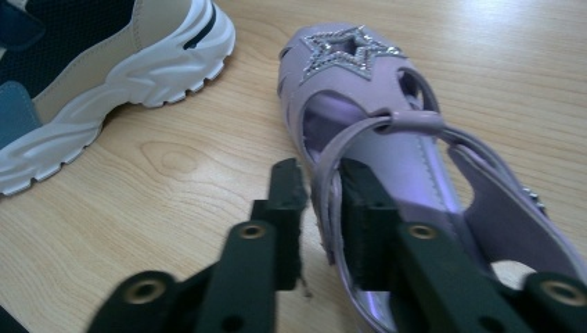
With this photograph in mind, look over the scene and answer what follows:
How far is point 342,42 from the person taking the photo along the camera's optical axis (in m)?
0.13

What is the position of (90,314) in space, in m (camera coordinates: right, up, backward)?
(-0.095, -0.070, -0.140)

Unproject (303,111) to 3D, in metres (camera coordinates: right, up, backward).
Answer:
(0.004, 0.020, -0.114)

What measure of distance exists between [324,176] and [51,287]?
15.6cm

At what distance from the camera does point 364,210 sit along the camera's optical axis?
0.07 metres

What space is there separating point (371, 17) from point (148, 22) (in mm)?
151

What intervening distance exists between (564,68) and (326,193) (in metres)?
0.18

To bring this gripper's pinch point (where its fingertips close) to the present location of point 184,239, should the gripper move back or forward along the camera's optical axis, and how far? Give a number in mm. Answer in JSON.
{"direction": "forward", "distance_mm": 39}

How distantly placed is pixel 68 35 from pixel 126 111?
6.3 centimetres

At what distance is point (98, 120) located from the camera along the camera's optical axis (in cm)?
19.3

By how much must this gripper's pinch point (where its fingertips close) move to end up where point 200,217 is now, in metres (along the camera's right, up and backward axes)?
(-0.057, -0.020, -0.045)

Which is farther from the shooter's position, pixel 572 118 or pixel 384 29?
pixel 384 29

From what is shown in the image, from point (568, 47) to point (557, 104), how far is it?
47mm

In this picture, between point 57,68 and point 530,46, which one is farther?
point 530,46

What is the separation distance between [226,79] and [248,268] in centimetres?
17.8

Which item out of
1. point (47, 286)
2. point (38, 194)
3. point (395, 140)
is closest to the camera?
point (395, 140)

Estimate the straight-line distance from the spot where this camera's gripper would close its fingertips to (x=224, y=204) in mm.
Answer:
66

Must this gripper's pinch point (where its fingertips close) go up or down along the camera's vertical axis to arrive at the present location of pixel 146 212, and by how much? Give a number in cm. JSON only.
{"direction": "down", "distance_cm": 1.9}

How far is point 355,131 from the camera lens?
85mm

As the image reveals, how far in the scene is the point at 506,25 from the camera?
0.636ft

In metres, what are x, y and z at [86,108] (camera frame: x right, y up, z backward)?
(-0.126, 0.035, -0.183)

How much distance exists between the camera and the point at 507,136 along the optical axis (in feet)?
0.51

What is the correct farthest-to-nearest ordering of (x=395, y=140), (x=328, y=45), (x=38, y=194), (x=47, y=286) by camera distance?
(x=38, y=194) > (x=47, y=286) > (x=328, y=45) > (x=395, y=140)

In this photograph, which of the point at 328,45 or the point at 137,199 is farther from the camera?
the point at 137,199

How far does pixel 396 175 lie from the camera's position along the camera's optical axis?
0.344 ft

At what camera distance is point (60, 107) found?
173 millimetres

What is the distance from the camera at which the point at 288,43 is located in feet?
0.49
